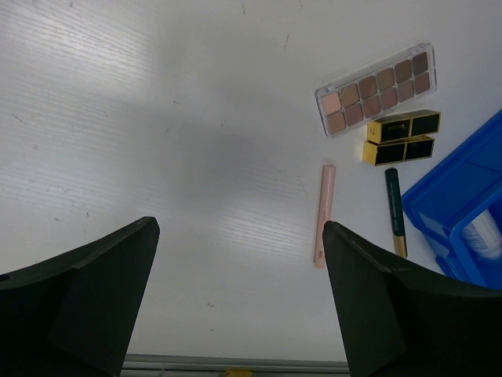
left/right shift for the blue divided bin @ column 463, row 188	0.237 metres to the right
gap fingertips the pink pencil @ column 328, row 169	0.211 metres
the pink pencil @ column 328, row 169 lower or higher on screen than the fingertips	higher
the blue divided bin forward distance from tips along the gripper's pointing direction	0.135 metres
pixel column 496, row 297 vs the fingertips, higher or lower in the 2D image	lower
